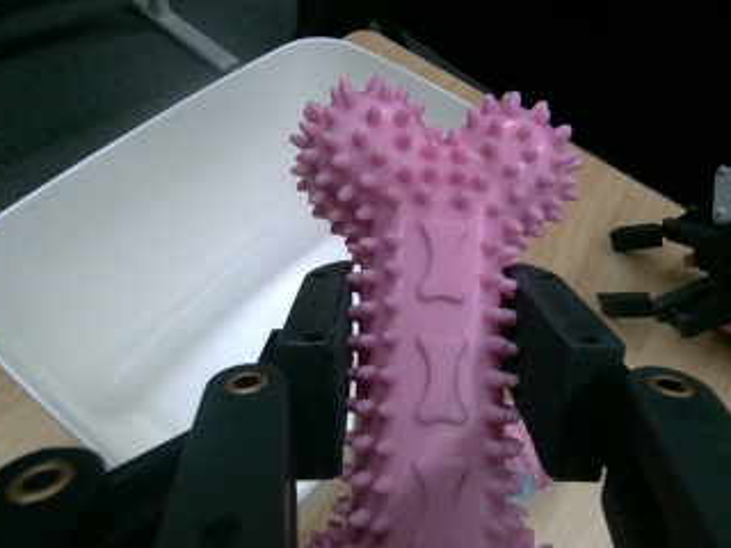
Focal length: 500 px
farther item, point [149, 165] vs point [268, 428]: point [149, 165]
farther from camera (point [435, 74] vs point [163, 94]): point [163, 94]
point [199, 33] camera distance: 65 in
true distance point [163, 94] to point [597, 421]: 66 in
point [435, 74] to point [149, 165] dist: 15 in
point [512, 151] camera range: 4 in
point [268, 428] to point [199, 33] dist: 73 in
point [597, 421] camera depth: 3 in
